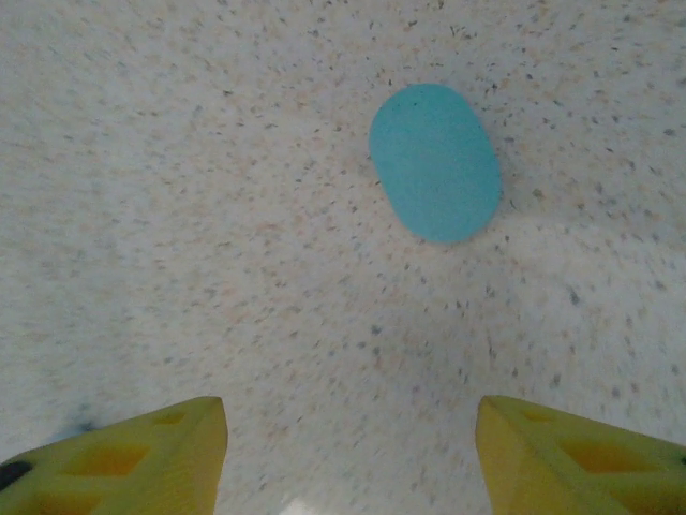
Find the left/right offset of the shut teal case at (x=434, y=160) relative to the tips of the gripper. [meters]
right by 0.030

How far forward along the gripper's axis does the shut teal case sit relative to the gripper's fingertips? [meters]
0.082

